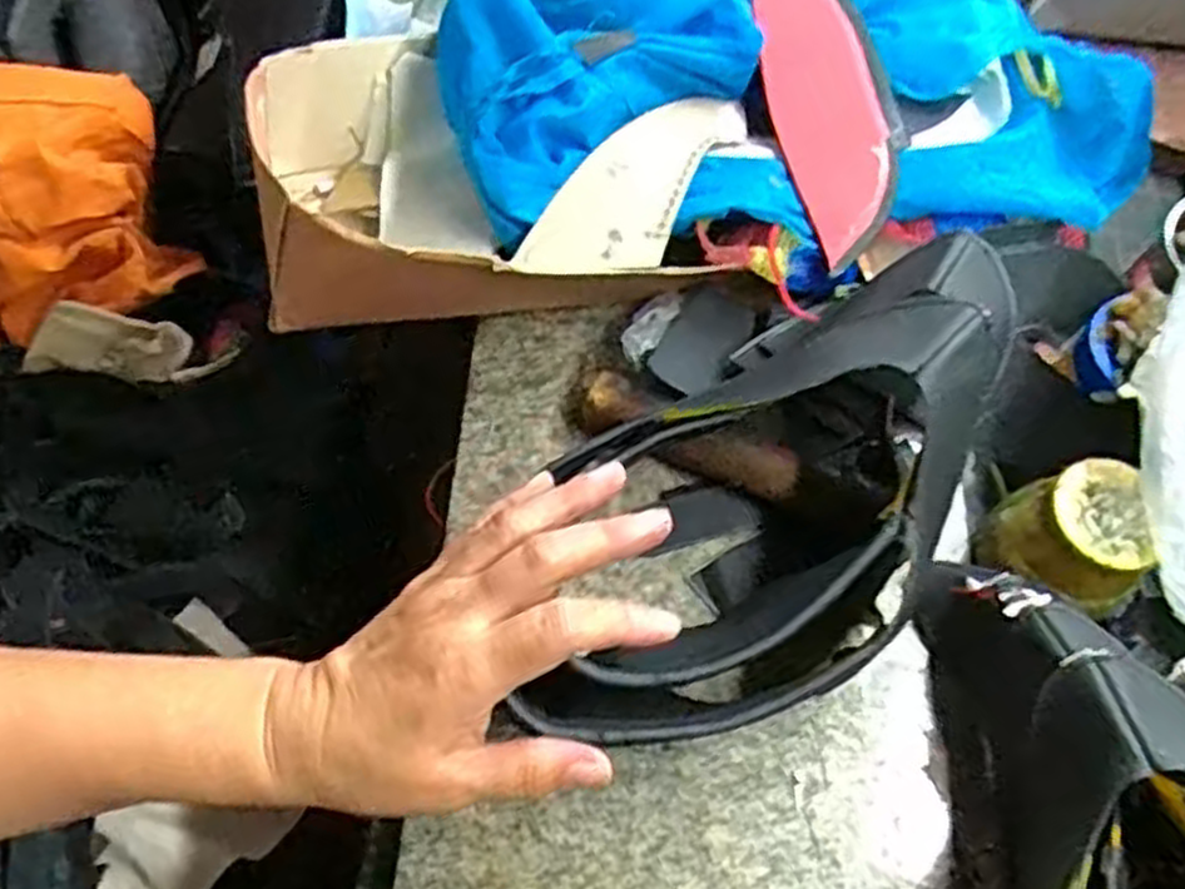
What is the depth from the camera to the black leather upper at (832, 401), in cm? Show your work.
Opposite edges: (987, 243), (525, 727)
Real size parallel to the image plane ~ 30.2 cm
Size in the image = sqrt((987 - 525)**2 + (727 - 243)**2) = 669 px
Focal length ~ 970 px
Distance = focal length * real size / size in the image = 970 * 30.2 / 669 = 43.8 cm
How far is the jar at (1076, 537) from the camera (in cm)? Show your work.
Opposite edges: (975, 546), (1154, 547)
Real size parallel to the image plane ~ 8.5 cm
Size in the image = sqrt((1154 - 975)**2 + (547 - 546)**2) = 179 px
Distance = focal length * real size / size in the image = 970 * 8.5 / 179 = 46.1 cm
